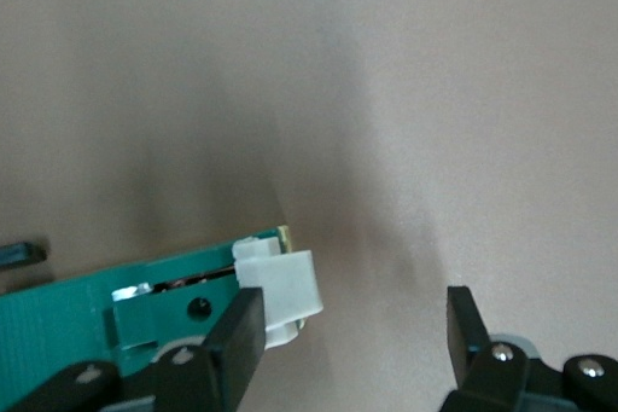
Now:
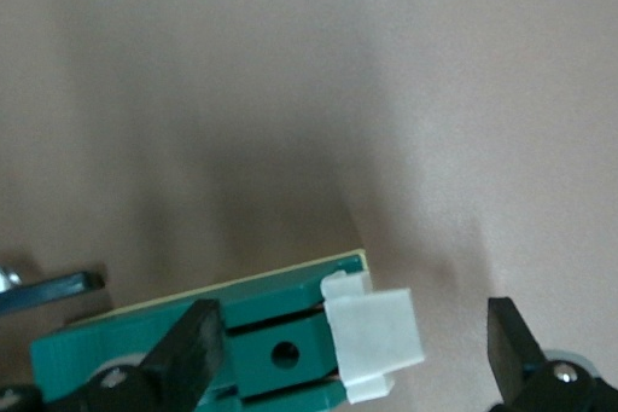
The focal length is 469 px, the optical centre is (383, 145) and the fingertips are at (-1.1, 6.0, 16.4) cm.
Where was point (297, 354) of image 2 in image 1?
[209, 309]
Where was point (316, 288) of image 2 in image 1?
[229, 250]
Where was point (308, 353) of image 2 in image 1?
[219, 307]
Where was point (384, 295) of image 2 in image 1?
[287, 255]
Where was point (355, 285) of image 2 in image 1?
[263, 248]
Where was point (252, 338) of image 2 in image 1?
[171, 295]
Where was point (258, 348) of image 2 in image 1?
[176, 303]
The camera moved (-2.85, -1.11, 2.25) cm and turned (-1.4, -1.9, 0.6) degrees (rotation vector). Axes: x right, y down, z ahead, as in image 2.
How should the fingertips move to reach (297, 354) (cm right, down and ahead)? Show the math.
Same point in image 1: (209, 309)
Lens distortion: small
Without the rotation = (209, 309) rotated by (1.4, 1.9, -0.6) degrees = (229, 296)
Disparity in x = 229 − 297 = -68 px
Pixels from centre = 229 − 383 = -154 px
Depth = (focal length × move right − pixels from centre × move ahead) / disparity = (469 × (-2.85) − (-154) × 2.25) / (-68) = (-1336.65 − (-346.5)) / (-68) = -990.15 / (-68) = 14.6 cm
Right of the camera = (x − centre x) × depth / focal length = (297 − 383) × 14.6 / 469 = -2.7 cm
Down from the camera = (y − centre y) × depth / focal length = (354 − 145) × 14.6 / 469 = 6.5 cm
Offset = (right, down, depth) − fingertips = (-2.7, 6.5, 14.6) − (-1.1, 6.0, 16.4) = (-1.6, 0.5, -1.8) cm
Between the fingers? yes
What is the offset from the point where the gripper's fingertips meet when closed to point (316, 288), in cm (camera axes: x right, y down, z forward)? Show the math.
Same point in image 1: (229, 250)
Lens distortion: small
Without the rotation = (229, 250) rotated by (1.4, 1.9, -0.6) degrees = (248, 239)
Disparity in x = 248 − 316 = -68 px
Pixels from centre = 248 − 383 = -135 px
Depth = (focal length × move right − pixels from centre × move ahead) / disparity = (469 × (-2.85) − (-135) × 2.25) / (-68) = (-1336.65 − (-303.75)) / (-68) = -1032.9 / (-68) = 15.2 cm
Right of the camera = (x − centre x) × depth / focal length = (316 − 383) × 15.2 / 469 = -2.2 cm
Down from the camera = (y − centre y) × depth / focal length = (288 − 145) × 15.2 / 469 = 4.6 cm
Offset = (right, down, depth) − fingertips = (-2.2, 4.6, 15.2) − (-1.1, 6.0, 16.4) = (-1.1, -1.4, -1.2) cm
Between the fingers? maybe
